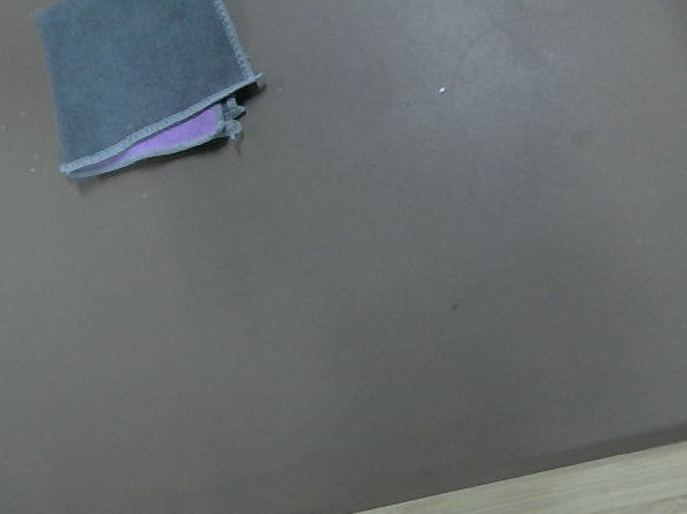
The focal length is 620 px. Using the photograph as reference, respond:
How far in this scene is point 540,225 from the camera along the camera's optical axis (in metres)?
0.331

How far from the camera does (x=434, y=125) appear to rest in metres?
0.354

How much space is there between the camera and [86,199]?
1.329ft

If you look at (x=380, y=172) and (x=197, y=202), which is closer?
(x=380, y=172)

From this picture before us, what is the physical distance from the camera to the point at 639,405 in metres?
0.304

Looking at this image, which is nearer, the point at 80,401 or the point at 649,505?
the point at 649,505

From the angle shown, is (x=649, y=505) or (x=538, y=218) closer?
(x=649, y=505)

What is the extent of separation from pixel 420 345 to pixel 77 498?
0.736ft

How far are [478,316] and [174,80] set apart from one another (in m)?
0.236

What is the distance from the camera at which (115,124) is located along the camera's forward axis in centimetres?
39.9

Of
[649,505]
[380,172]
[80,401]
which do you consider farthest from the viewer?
[80,401]

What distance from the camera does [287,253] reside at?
1.197 ft

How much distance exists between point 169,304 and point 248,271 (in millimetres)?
54

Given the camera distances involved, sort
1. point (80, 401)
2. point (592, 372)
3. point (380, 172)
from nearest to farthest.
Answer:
1. point (592, 372)
2. point (380, 172)
3. point (80, 401)

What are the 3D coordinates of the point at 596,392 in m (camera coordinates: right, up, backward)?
(0.128, -0.069, -0.310)

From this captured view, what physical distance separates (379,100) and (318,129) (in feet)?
0.131

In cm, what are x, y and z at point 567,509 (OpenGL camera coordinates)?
(10.6, -12.0, -29.0)

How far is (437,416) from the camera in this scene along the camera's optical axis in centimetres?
32.9

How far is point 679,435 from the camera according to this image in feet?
0.975

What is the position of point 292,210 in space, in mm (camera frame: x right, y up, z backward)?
(-30, 27, -368)

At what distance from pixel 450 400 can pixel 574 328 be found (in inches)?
2.94

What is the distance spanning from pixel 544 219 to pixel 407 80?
0.114 m

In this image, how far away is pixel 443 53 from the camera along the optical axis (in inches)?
14.17
